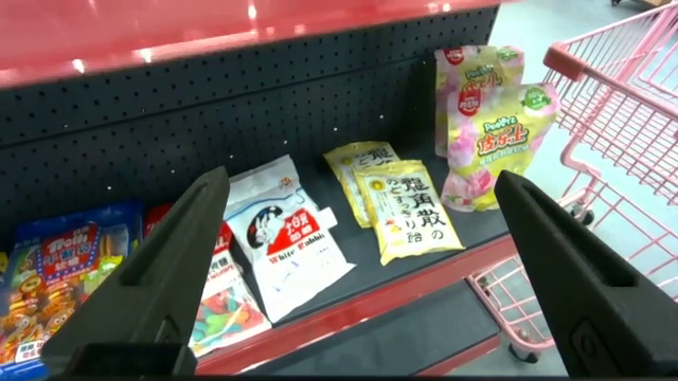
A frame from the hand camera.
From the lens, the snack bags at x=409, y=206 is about 0.561 metres away.
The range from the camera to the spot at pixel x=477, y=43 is 0.633 metres.
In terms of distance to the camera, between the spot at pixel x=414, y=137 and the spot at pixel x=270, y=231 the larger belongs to the spot at pixel x=414, y=137.
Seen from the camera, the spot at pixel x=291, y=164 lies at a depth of 0.567 metres.
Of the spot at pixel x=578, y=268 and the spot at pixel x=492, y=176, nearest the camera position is the spot at pixel x=578, y=268.
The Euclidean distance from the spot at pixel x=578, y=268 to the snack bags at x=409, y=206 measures 0.480 metres.
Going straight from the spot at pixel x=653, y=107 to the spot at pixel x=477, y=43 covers 0.290 metres.
